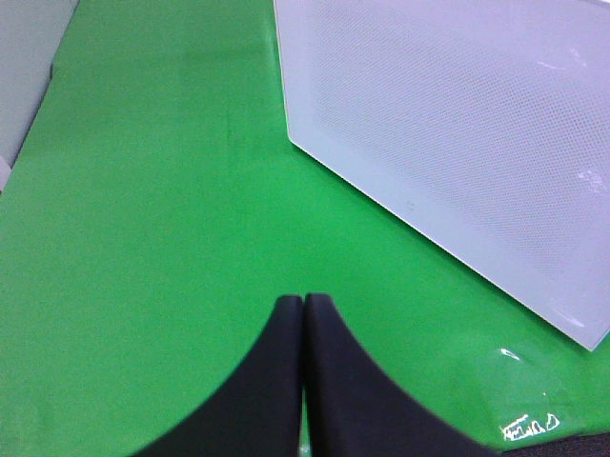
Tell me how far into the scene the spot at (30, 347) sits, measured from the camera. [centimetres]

I'd say 42.0cm.

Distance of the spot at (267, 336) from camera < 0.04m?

nope

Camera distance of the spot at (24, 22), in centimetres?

It's about 69.2cm away.

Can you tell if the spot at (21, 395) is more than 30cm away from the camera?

yep

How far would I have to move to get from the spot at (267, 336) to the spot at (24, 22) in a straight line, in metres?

0.778m or so.

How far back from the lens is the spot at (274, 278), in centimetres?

I'd say 45.0cm.

